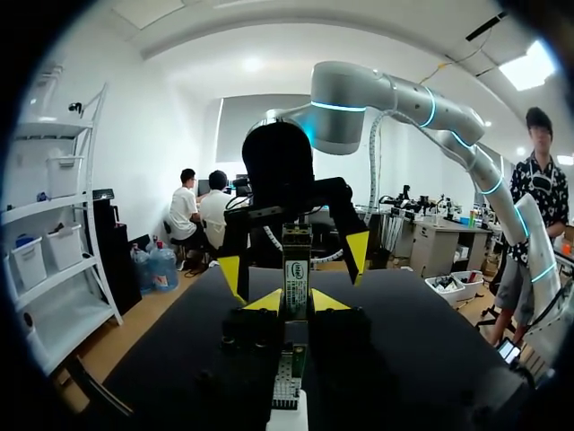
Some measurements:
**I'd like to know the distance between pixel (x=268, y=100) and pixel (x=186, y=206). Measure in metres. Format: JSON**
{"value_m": 2.108}

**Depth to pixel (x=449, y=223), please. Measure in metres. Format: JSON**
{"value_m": 1.737}

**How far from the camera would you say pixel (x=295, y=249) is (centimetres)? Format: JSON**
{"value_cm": 9.4}

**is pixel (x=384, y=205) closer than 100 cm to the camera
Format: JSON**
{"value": false}

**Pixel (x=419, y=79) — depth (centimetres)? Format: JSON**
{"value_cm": 161.1}

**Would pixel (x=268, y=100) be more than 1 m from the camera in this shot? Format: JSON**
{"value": true}

